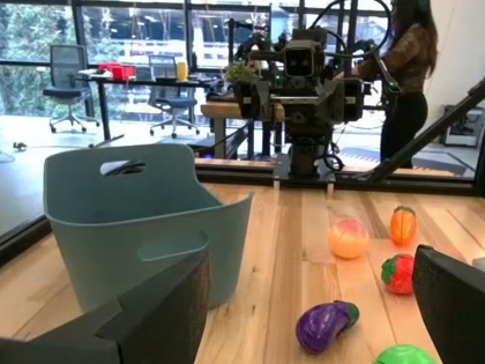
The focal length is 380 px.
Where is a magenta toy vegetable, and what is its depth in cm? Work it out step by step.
Position in the image: (329, 318)
Opposite edges: (313, 308), (337, 335)
Span in pixels = sqrt((337 - 313)^2 + (335 - 308)^2) = 36 px
True span ≈ 3.1 cm
Depth = focal length * true span / span in pixels = 380 * 3.1 / 36 = 32.7 cm
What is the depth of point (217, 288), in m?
0.373
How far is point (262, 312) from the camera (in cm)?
38.4
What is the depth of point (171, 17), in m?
3.981
